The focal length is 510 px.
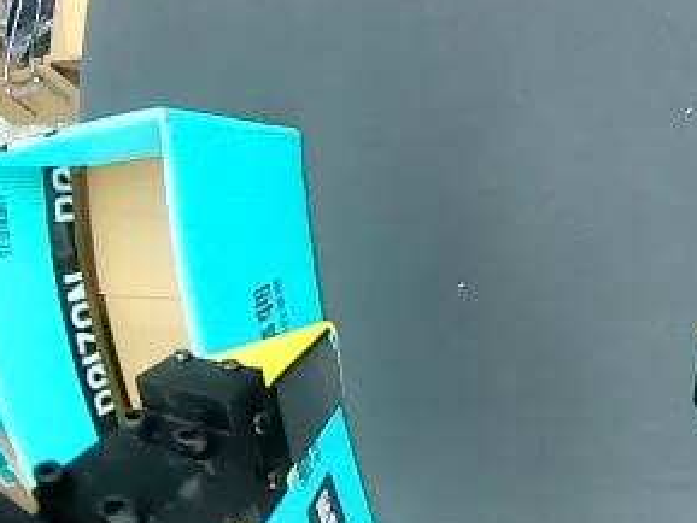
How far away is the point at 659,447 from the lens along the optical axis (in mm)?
304

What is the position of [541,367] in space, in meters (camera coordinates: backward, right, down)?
(-0.315, 0.121, 0.073)

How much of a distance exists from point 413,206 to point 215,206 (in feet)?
0.437

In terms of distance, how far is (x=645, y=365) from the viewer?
29.4 cm

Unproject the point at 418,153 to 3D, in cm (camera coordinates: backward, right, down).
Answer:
(-30.9, 4.3, -6.7)

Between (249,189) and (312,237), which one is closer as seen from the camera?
(249,189)

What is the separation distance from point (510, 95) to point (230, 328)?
0.681 feet

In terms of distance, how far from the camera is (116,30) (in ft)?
1.210

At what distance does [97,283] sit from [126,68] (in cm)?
17.7

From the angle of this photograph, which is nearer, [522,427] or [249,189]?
[249,189]

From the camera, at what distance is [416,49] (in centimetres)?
29.5

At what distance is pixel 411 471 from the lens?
0.364 metres

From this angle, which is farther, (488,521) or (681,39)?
(488,521)

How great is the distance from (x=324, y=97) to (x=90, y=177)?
8.98 inches

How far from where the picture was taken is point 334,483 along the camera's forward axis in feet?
1.067

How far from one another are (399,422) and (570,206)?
194mm

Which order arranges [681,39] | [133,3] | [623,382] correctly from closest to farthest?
[681,39] → [623,382] → [133,3]

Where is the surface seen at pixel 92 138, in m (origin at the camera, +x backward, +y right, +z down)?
(-0.225, -0.130, -0.050)

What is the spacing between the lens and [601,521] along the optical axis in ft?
1.086

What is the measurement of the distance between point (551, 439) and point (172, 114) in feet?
1.004

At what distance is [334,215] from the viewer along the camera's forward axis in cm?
33.5

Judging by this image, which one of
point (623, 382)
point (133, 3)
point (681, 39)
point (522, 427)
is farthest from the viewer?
point (133, 3)

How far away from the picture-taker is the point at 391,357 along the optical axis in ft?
1.132
